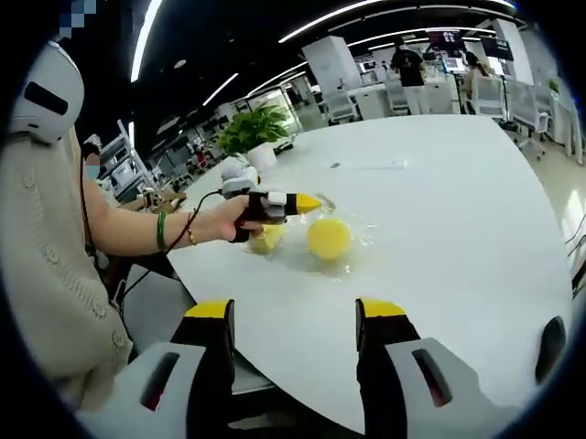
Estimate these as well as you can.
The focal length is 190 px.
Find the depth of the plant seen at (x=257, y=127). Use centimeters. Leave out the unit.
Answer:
84.1
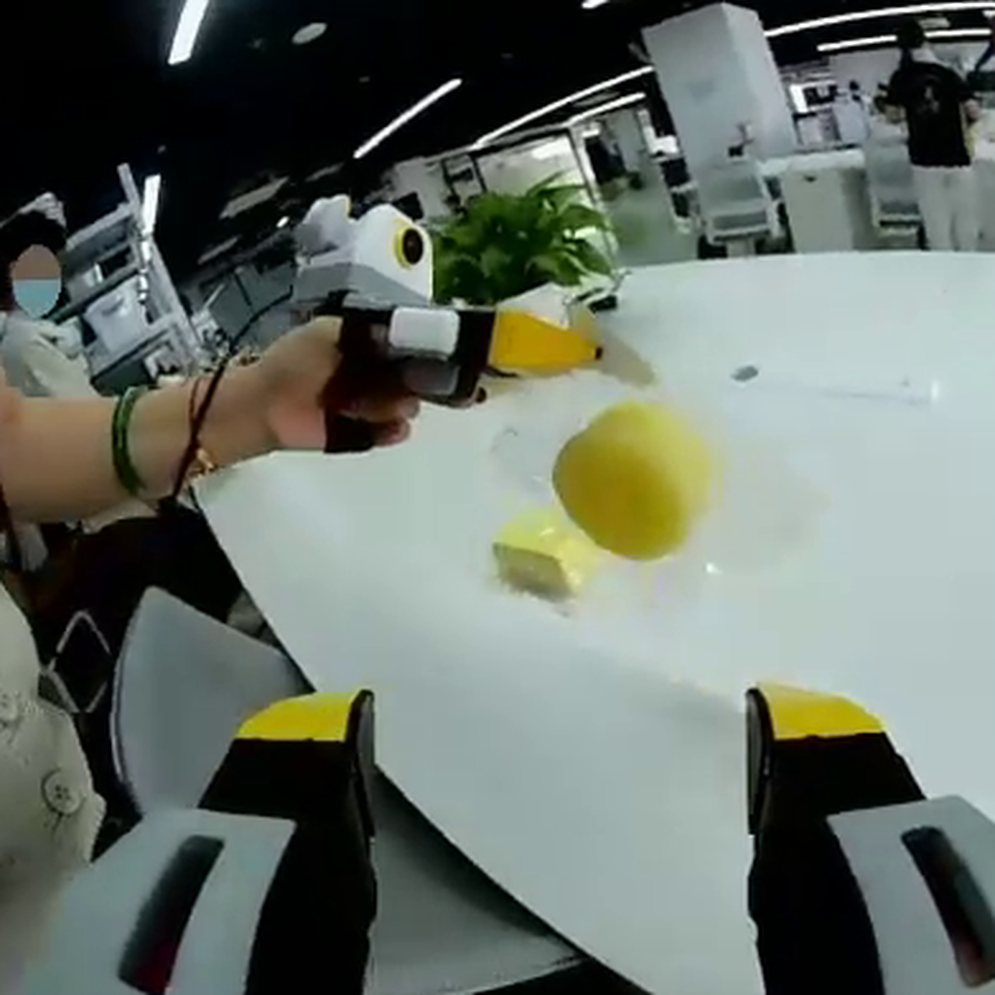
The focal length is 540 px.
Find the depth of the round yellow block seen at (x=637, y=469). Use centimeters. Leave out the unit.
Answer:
23.9
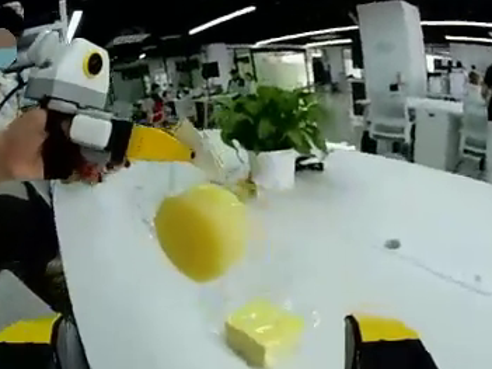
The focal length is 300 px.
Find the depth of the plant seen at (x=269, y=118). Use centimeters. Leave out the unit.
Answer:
80.4
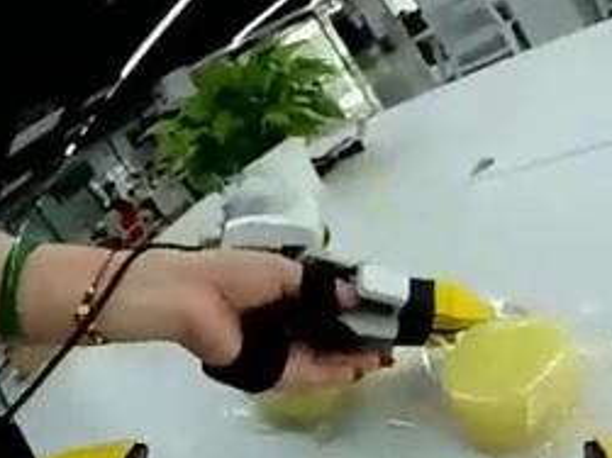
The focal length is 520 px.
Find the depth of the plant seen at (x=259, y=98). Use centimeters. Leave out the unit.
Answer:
89.1
